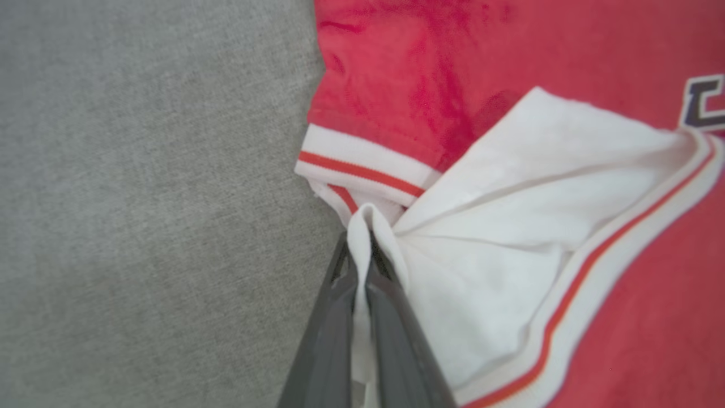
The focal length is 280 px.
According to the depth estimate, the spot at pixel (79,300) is 11.5 cm from the camera.
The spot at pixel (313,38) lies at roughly 12.0 cm from the camera.
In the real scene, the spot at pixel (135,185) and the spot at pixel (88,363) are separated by 8.0 cm, point to point.
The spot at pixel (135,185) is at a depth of 12.0 cm.
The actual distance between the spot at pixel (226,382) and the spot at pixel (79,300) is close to 7.7 cm.
